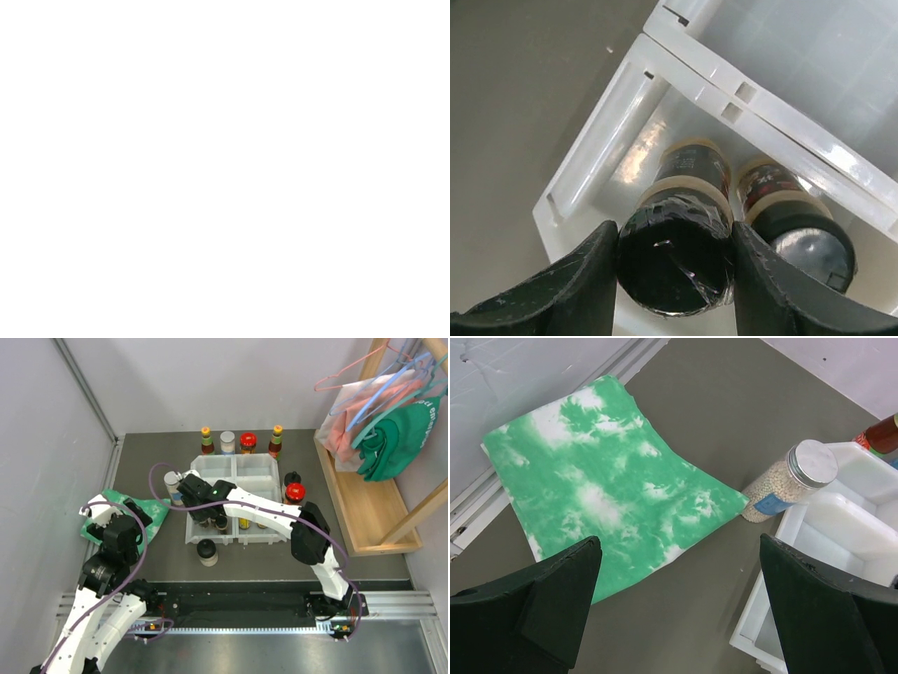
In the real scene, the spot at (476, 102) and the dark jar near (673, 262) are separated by 7.3 inches, point to point.
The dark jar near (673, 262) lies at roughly 5.0 inches from the camera.
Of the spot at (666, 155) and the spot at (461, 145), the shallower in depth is the spot at (666, 155).
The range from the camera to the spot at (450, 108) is 9.9 inches.
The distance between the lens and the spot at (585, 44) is 9.3 inches.
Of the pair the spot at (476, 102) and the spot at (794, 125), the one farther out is the spot at (476, 102).
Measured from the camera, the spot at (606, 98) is 8.2 inches away.
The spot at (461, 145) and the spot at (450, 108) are 0.9 inches apart.
